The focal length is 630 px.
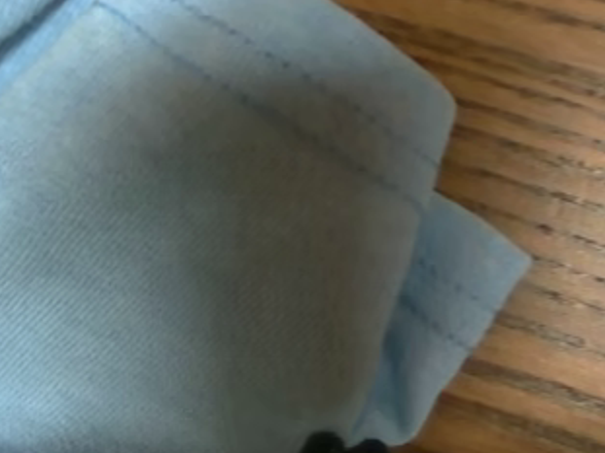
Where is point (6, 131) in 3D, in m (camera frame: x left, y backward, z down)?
(0.048, -0.108, -0.016)

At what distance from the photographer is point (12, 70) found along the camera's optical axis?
4.30 inches

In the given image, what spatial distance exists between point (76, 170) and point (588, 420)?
0.292ft

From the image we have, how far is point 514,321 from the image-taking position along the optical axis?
0.094 meters

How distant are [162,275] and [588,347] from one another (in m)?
0.067

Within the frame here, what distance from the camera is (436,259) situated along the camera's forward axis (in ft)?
0.315

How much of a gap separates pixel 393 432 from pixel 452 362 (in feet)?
0.047

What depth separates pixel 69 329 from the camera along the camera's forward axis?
105 mm

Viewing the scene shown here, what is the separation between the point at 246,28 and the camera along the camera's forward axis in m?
0.102

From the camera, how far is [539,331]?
0.093 meters

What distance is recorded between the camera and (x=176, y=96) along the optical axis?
10.3 cm

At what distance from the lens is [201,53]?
4.05 inches

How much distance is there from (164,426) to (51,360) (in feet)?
0.071

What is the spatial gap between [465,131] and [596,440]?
0.166 ft

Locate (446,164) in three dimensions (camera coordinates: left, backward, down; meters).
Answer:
(-0.022, -0.096, -0.010)

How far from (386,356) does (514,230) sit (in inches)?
1.10

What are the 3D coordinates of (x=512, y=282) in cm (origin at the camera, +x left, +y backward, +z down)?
(-3.2, -9.4, 0.9)

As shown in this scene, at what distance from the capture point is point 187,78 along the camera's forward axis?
0.338 ft
